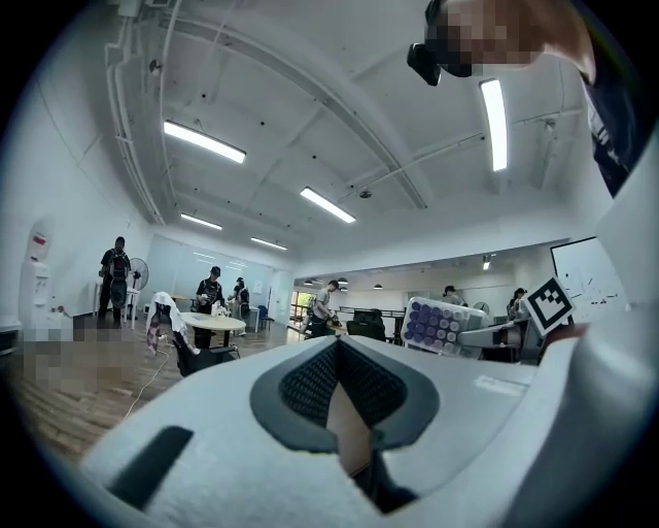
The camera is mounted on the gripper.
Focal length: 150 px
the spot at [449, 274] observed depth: 5.43 meters
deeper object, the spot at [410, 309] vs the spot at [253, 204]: The spot at [253, 204]
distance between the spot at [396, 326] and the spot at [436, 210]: 2.63 meters
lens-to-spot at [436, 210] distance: 2.93 meters
